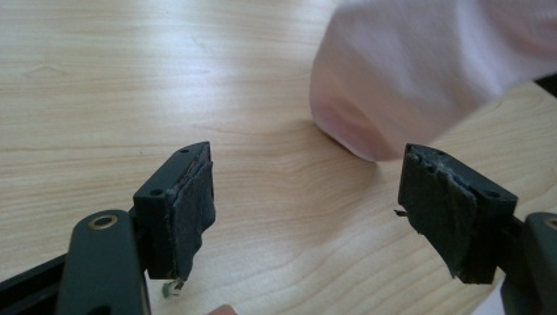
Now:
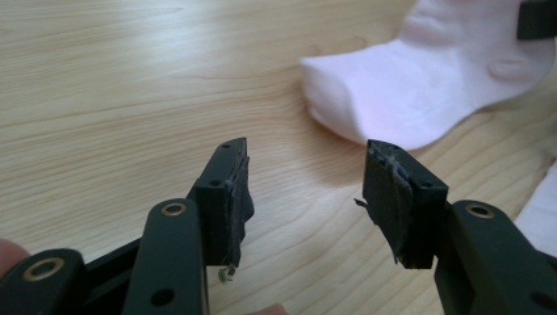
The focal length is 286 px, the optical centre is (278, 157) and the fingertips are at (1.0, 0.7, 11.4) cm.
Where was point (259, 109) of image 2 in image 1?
[262, 163]
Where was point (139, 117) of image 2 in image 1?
[158, 156]
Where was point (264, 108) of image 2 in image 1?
[267, 163]
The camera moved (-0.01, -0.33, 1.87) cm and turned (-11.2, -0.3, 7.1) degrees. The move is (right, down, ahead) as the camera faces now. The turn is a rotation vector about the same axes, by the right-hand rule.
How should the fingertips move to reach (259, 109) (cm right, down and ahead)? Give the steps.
Same point in image 1: (262, 163)
Lens distortion: small
With the camera's turn undone = (262, 163) rotated by (11.2, 0.3, -7.1) degrees = (261, 109)
Shift in x = 261 − 259 = 2 px, too small to triangulate
Depth ≈ 15.6 cm
Right of the camera = (x − centre x) × depth / focal length = (259 − 278) × 15.6 / 286 = -1.0 cm
Down from the camera = (y − centre y) × depth / focal length = (109 − 157) × 15.6 / 286 = -2.6 cm
From the fingertips = (right, down, depth) − fingertips = (-1.0, -2.6, 15.6) − (1.0, 0.7, 11.4) = (-2.0, -3.3, 4.2) cm
Is that point where the fingertips would close? no
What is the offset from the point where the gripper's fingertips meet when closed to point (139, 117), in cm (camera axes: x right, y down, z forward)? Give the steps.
Same point in image 1: (158, 156)
Lens distortion: small
With the camera's turn undone = (158, 156) rotated by (11.2, 0.3, -7.1) degrees = (155, 115)
Shift in x = 155 − 139 = 16 px
Pixels from centre = 155 − 278 = -123 px
Depth = (focal length × move right − pixels from centre × move ahead) / shift = (286 × (-0.01) − (-123) × 1.87) / 16 = (-2.86 − (-230.01)) / 16 = 227.15 / 16 = 14.2 cm
Right of the camera = (x − centre x) × depth / focal length = (139 − 278) × 14.2 / 286 = -6.9 cm
Down from the camera = (y − centre y) × depth / focal length = (117 − 157) × 14.2 / 286 = -2.0 cm
From the fingertips = (right, down, depth) − fingertips = (-6.9, -2.0, 14.2) − (1.0, 0.7, 11.4) = (-7.9, -2.7, 2.8) cm
Is that point where the fingertips would close? no
